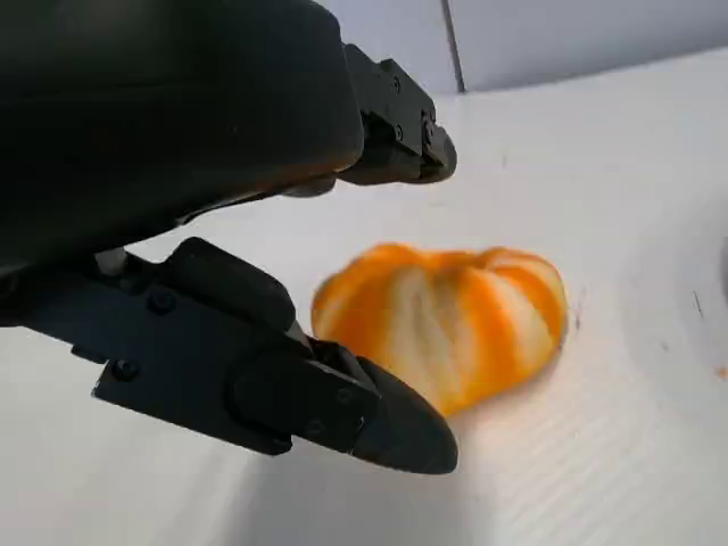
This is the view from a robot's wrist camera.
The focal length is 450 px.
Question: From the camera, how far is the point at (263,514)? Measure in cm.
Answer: Close to 17.6 cm.

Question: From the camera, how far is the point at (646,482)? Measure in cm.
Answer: Close to 14.3 cm.

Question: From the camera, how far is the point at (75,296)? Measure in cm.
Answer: Close to 7.2 cm.

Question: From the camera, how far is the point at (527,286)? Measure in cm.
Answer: Close to 17.0 cm.

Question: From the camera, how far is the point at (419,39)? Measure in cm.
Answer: Close to 43.2 cm.

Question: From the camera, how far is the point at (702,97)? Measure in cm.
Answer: Close to 32.4 cm.

